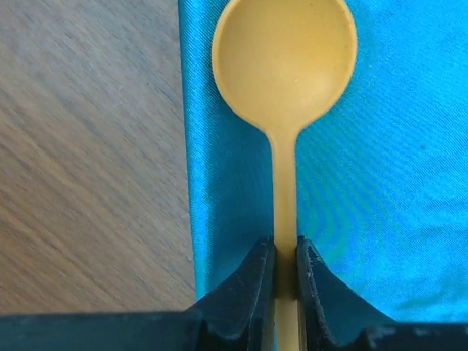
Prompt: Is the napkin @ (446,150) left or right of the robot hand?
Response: Right.

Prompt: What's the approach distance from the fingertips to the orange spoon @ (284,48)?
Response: Approx. 29 mm.

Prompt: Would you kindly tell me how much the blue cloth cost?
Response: Sorry, I can't tell.

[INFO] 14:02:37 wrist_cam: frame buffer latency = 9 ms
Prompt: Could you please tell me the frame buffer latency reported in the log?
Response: It is 9 ms.

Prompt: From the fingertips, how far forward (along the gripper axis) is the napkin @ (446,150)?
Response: Approx. 26 mm.

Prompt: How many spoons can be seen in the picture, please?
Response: Just one spoon

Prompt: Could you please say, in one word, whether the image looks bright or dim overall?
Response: Bright

